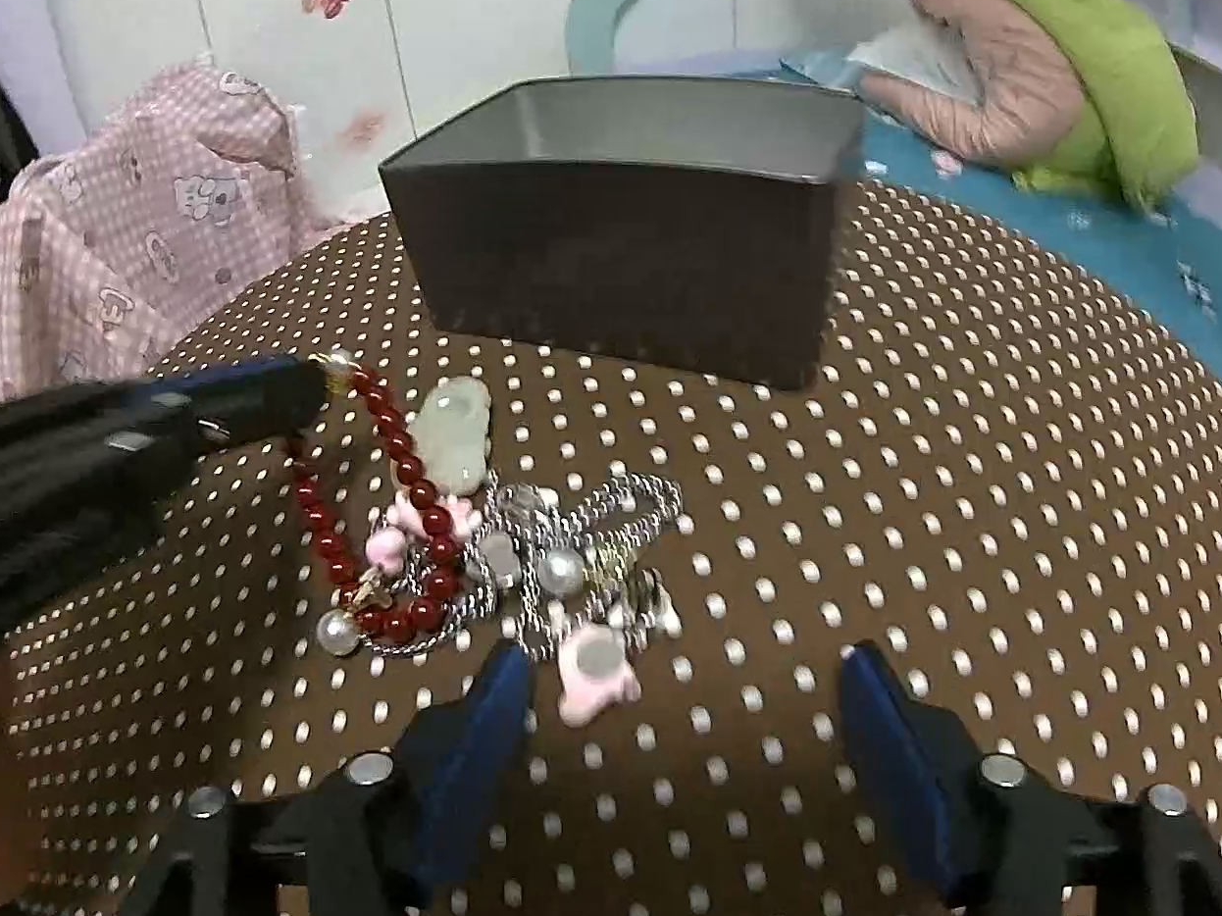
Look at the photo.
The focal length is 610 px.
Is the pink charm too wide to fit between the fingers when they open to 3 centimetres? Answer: No
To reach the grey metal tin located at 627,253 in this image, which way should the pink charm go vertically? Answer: up
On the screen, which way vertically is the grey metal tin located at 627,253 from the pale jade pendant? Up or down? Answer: up
